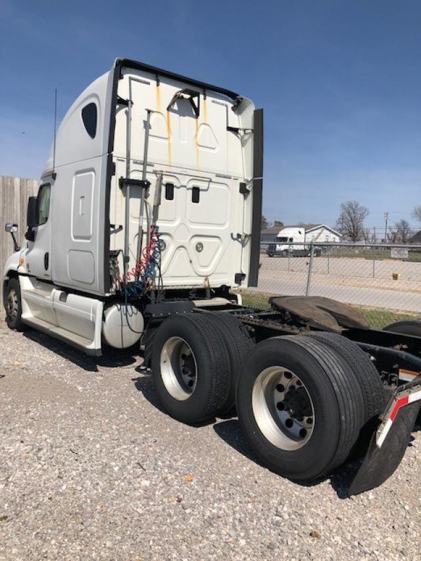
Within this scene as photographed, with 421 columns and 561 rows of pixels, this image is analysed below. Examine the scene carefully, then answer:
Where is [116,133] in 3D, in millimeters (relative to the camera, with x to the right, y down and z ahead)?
(-1117, -1737, 5570)

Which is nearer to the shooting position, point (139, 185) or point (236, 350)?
point (236, 350)

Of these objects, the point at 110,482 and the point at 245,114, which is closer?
the point at 110,482

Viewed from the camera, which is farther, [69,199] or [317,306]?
[69,199]

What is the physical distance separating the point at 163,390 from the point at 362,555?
2.47 metres

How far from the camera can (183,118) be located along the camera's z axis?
615cm

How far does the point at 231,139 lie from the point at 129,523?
5118 mm

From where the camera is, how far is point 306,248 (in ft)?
131

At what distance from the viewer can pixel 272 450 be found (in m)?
3.55

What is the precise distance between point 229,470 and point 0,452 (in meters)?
1.84

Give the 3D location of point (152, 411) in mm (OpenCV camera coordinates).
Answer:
(-585, 1331, 4785)

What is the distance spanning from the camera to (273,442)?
3586 mm

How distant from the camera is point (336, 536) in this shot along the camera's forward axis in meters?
2.86

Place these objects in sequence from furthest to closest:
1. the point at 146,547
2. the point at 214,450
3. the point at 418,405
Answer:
the point at 214,450 → the point at 418,405 → the point at 146,547

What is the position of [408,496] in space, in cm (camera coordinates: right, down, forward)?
(141, 154, 335)

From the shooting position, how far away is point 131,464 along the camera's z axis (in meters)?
3.66

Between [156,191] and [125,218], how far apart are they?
52cm

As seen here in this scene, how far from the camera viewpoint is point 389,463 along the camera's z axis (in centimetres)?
320

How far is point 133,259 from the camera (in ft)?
19.2

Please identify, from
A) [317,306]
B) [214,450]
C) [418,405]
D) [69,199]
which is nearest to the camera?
[418,405]

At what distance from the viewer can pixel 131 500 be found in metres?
3.18

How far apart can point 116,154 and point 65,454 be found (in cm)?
338

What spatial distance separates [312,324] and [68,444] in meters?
2.48
